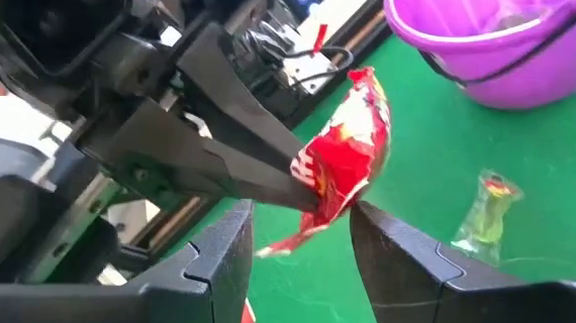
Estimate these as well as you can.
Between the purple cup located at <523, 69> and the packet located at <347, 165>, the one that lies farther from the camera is the purple cup.
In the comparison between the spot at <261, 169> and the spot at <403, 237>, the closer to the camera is the spot at <403, 237>.
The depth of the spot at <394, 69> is 41.6 cm.
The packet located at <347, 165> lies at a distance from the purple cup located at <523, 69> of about 19.3 cm.
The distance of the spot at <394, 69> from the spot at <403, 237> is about 37.9 cm.
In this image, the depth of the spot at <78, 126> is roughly 12.3 cm.
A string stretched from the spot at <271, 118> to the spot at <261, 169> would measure 2.2 cm.
